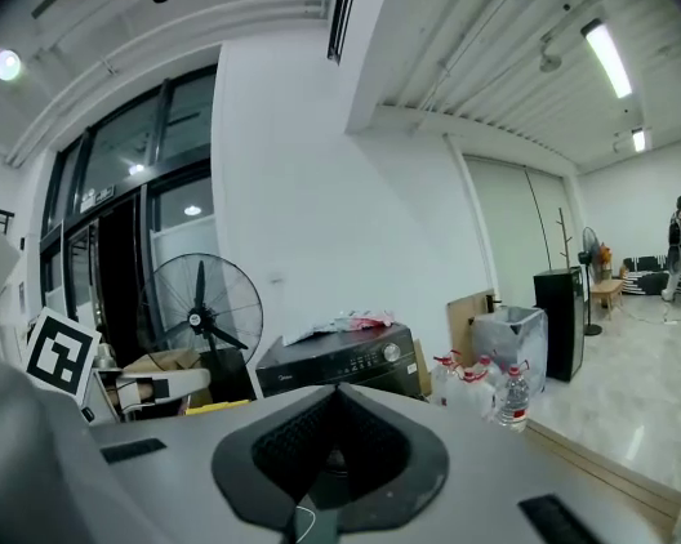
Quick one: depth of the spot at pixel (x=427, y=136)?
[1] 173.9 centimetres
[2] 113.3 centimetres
1
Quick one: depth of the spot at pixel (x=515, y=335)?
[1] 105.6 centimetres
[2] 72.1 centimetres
1
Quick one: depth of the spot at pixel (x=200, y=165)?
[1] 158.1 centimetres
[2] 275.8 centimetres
1
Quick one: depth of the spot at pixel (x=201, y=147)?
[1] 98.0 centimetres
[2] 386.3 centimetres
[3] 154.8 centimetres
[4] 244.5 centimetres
3
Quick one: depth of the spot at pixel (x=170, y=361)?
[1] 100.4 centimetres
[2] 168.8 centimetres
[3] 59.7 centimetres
1
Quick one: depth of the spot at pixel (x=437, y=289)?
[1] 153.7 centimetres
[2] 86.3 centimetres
1
